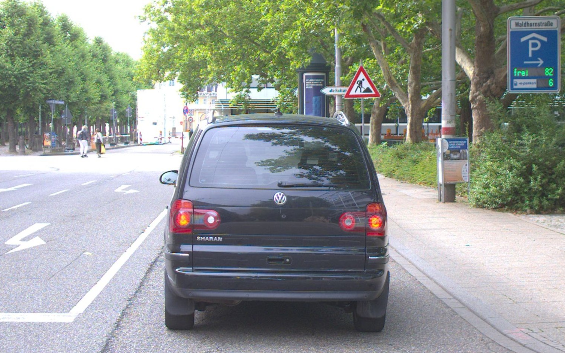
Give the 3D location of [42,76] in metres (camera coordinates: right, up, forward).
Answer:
(-14.39, 5.98, 76.72)

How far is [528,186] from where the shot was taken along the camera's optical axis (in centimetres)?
2258

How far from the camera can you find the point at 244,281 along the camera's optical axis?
9072 mm

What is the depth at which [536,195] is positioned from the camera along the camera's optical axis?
22.7 meters

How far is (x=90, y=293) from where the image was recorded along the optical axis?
12.6 metres

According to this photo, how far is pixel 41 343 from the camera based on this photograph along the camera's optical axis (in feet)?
31.6

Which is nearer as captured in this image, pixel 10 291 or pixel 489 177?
pixel 10 291

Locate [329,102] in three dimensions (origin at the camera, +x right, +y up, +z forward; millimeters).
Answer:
(2222, 3444, 60215)

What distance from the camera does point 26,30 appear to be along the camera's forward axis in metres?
77.3

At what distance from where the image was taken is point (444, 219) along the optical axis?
21.5m

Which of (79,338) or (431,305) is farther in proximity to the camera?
(431,305)

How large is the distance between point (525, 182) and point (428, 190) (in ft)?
22.7

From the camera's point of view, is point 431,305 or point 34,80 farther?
point 34,80

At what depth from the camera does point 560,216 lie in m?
22.2

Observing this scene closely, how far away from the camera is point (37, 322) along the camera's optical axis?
10648mm

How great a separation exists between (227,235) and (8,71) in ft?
227

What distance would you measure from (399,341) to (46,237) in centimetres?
914

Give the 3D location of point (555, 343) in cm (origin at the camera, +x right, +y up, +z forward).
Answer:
(211, -129, 998)

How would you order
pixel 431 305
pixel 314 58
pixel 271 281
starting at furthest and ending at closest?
pixel 314 58 → pixel 431 305 → pixel 271 281

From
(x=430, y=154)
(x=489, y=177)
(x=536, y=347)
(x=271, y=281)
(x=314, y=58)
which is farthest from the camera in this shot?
(x=314, y=58)

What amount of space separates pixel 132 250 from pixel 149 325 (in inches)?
244

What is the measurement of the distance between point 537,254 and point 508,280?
257 cm

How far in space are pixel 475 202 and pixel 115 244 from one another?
9.00 m
